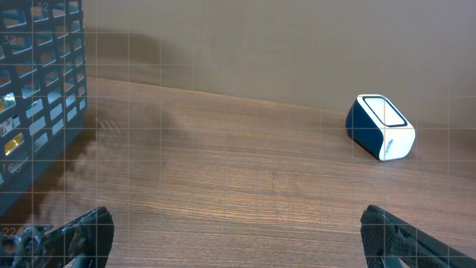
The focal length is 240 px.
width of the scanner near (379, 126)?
approximately 14.0cm
